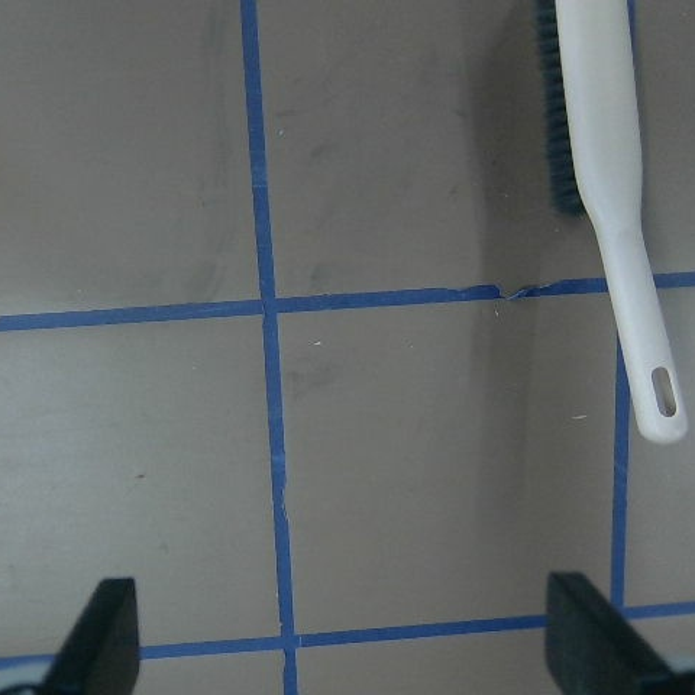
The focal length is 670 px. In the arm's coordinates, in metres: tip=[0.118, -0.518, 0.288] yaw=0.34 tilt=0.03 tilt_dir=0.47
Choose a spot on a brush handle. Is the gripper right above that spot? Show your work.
Brush handle: pixel (650, 369)
Spot straight below the gripper: (294, 396)
Gap right in the image ≈ 0.194 m
Gap up in the image ≈ 0.025 m
Image right, in the arm's axes = (cos(yaw), sin(yaw)) = (cos(0.34), sin(0.34)) = (0.943, 0.333)
Image up, in the arm's axes = (-sin(yaw), cos(yaw)) = (-0.333, 0.943)
Move = gap right × image right + gap up × image up = 0.194 × (0.943, 0.333) + 0.025 × (-0.333, 0.943) = (0.175, 0.088) m
Goal = tip + move = (0.118, -0.518) + (0.175, 0.088) = (0.293, -0.430) m
Distance to move = √(0.175² + 0.088²) = 0.196 m
Lined up (within 0.02 m)? 0.196 ≥ 0.02, so no
